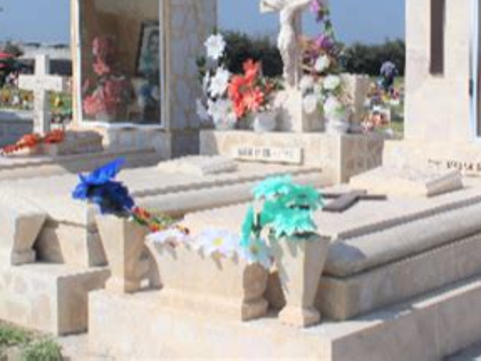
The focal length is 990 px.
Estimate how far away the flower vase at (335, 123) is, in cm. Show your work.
Edges: (324, 123), (349, 123)
Physical size ≈ 22.4 cm
Size in pixels = 349 - 324 = 25 px
Depth = focal length × physical size / size in pixels = 990 × 22.4 / 25 = 887.0 cm
